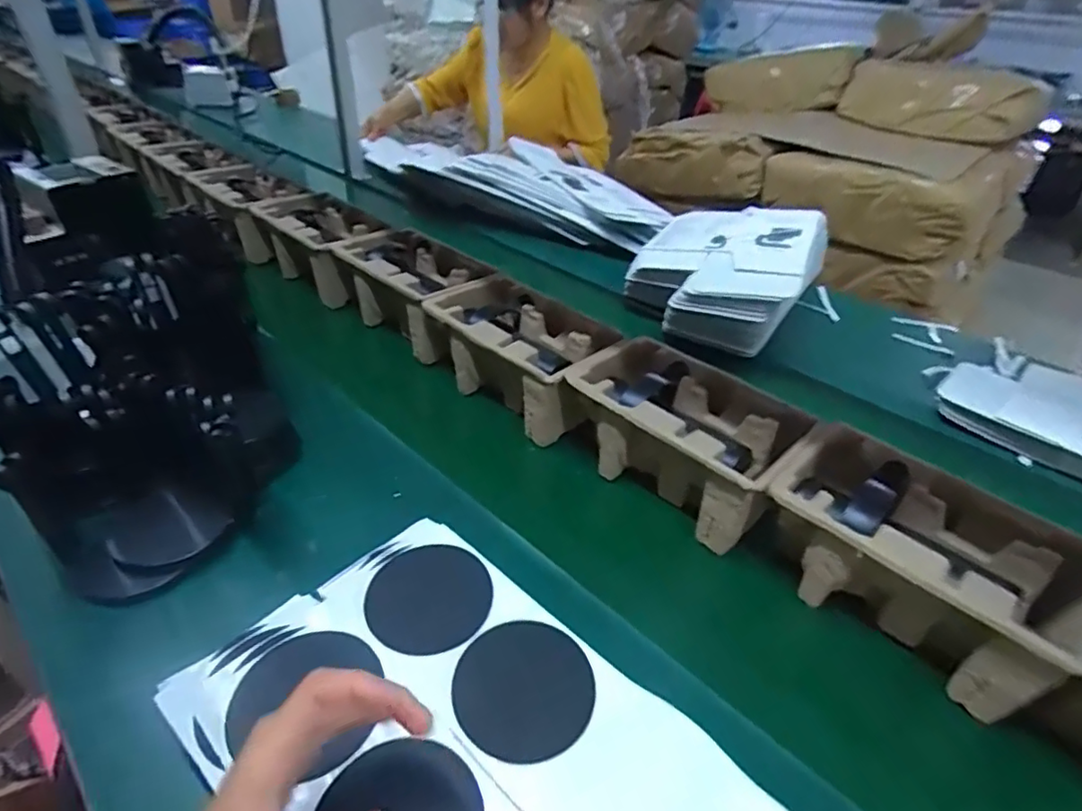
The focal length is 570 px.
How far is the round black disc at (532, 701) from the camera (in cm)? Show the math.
Endpoints: (451, 692), (595, 692)
Real span ≈ 9.7 cm
Span in pixels = 595 − 451 = 144 px
Depth = focal length × real span / span in pixels = 570 × 9.7 / 144 = 38.4 cm
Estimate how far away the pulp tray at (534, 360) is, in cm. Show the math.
Endpoints: (422, 305), (622, 337)
Real span ≈ 25.4 cm
Span in pixels = √((622 − 422)² + (337 − 305)²) = 203 px
Depth = focal length × real span / span in pixels = 570 × 25.4 / 203 = 71.3 cm
